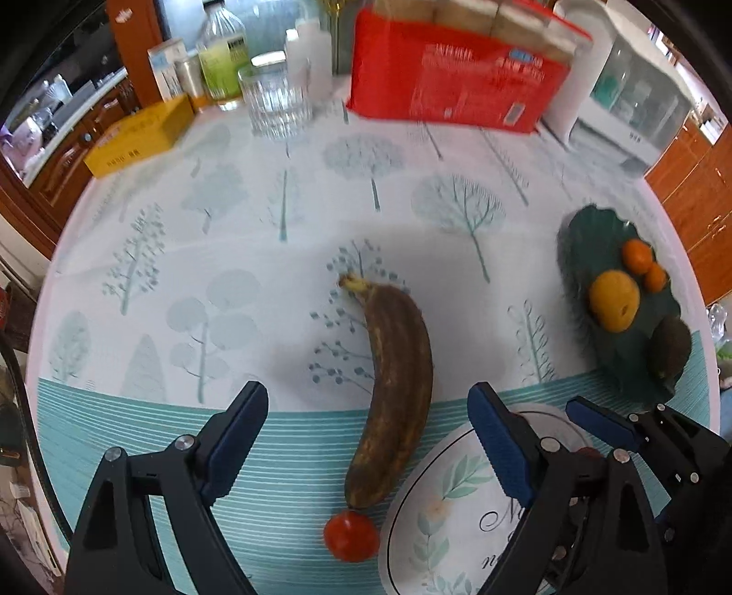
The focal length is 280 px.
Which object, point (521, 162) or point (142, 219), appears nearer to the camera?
point (142, 219)

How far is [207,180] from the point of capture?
0.810 feet

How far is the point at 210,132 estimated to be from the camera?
285 millimetres

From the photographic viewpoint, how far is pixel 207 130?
0.29 metres

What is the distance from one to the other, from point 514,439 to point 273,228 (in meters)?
0.23

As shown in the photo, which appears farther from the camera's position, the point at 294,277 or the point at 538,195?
the point at 538,195

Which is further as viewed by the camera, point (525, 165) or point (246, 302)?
point (525, 165)

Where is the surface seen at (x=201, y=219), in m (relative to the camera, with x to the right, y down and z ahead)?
(-0.155, -0.087, 0.227)

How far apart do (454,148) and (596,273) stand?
0.699ft

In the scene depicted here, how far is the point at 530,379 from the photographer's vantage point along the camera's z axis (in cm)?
18.7

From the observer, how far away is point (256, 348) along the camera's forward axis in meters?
0.19

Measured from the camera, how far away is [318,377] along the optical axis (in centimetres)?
18.2

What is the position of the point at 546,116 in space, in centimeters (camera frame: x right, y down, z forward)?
(31.4, -33.4, 32.1)

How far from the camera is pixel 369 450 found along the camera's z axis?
0.466 feet

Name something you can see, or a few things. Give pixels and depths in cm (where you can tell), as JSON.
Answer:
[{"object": "clear drinking glass", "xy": [274, 102]}, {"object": "tree-printed cloth", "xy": [283, 205], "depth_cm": 23.4}]

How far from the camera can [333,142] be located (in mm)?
273

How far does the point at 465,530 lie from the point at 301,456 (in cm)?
12.9

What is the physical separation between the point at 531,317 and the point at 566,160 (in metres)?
0.31
